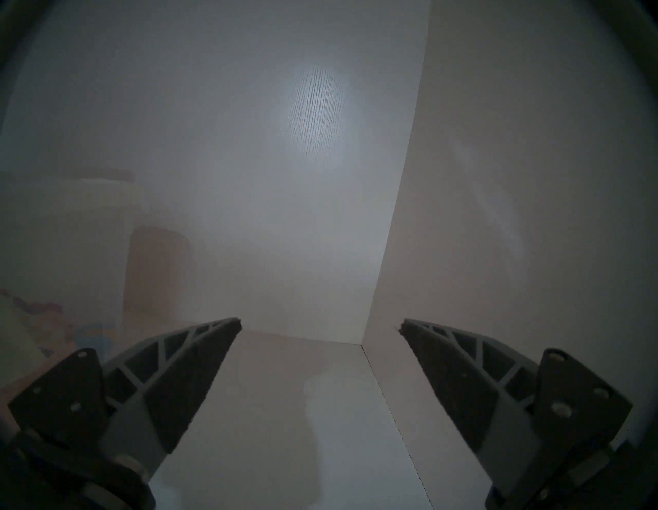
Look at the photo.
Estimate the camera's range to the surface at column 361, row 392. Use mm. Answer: About 371 millimeters
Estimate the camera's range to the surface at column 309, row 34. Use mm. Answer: About 390 millimeters
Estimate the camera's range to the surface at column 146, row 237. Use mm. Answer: About 434 millimeters
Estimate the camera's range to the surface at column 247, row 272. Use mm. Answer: About 464 millimeters
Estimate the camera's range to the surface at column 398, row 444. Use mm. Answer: About 276 millimeters
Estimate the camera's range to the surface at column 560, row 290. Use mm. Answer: About 140 millimeters
